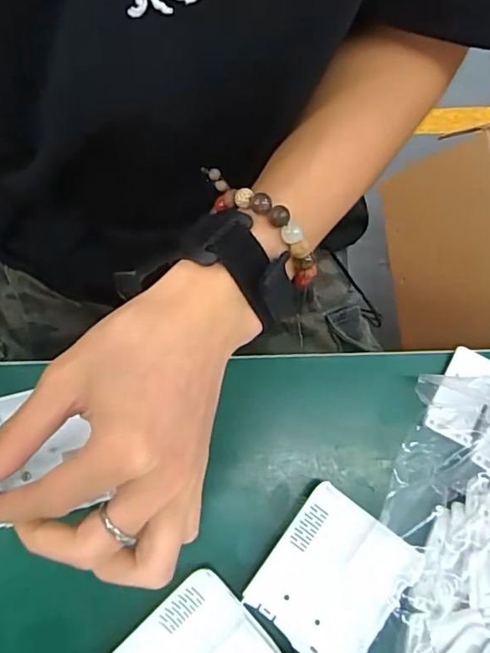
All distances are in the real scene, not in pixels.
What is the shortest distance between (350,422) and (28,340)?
30.6cm

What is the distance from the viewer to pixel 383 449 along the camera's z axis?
0.303 metres

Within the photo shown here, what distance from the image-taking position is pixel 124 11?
0.175m

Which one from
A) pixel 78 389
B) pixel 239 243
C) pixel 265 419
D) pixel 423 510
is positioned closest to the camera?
pixel 78 389

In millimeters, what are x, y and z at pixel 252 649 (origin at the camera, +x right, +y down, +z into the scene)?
(4, 174, 267)

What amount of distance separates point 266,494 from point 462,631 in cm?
12.0

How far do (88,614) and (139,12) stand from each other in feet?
0.965

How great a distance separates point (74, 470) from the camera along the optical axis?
18.6 centimetres

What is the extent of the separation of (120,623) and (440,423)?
214mm

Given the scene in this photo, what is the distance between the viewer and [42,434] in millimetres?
207

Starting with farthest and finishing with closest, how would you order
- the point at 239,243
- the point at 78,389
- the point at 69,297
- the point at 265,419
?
the point at 69,297, the point at 265,419, the point at 239,243, the point at 78,389

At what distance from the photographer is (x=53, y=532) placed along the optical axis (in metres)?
0.205

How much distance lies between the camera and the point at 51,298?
466mm

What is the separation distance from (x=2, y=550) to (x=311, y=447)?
7.38 inches

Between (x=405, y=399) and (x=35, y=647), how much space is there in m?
0.257

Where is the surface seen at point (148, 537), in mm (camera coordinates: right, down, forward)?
(-41, 91, 212)

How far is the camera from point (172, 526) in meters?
0.211

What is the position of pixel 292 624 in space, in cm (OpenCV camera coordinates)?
(2.6, 16.6, 27.7)

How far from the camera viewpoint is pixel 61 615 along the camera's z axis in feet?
0.904

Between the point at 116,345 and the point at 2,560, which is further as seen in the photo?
the point at 2,560

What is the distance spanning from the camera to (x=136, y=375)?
0.196 meters

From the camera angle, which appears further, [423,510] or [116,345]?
[423,510]
